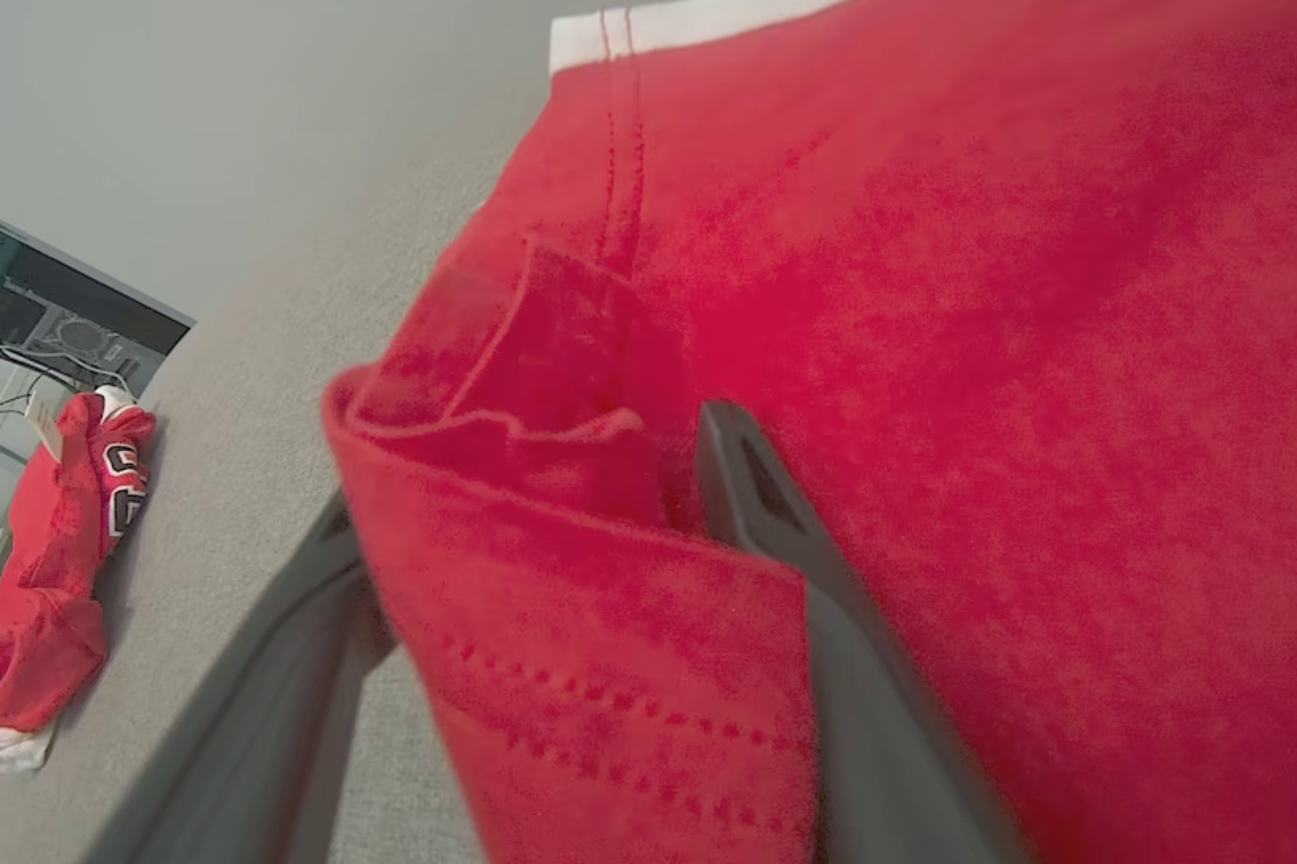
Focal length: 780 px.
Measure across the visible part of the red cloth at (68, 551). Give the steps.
Real span ≈ 16.8 cm
Opposite edges: (1, 726), (125, 407)
Span in pixels = √((125 - 1)² + (726 - 407)²) = 342 px
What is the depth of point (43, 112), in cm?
77.0
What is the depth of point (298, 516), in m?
0.246
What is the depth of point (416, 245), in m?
0.288
